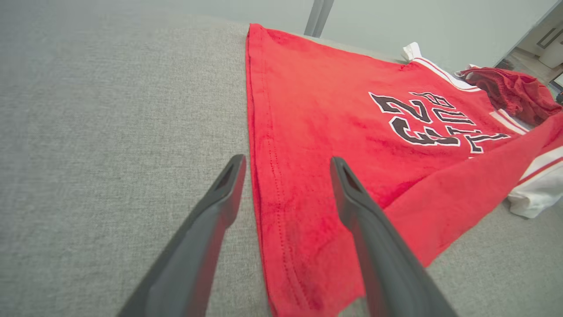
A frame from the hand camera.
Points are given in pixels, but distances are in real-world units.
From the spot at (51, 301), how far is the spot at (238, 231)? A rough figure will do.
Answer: 9 cm.
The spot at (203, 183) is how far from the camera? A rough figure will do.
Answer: 14 cm.
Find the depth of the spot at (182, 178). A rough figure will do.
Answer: 14 cm.
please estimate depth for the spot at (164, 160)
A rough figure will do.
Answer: 14 cm.
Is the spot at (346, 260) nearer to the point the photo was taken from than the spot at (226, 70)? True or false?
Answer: True.
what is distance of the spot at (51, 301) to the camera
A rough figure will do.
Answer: 9 cm.
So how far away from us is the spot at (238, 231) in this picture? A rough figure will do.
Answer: 13 cm.
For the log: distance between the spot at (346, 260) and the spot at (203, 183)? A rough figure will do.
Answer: 10 cm.
